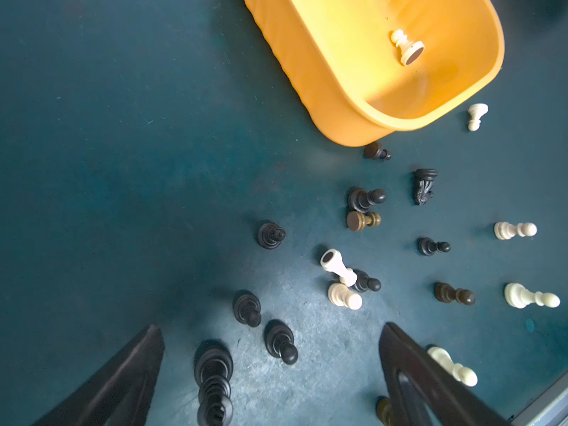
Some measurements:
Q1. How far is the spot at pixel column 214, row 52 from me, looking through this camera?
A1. 192 mm

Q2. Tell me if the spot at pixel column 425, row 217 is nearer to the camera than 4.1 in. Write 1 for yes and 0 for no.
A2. 0

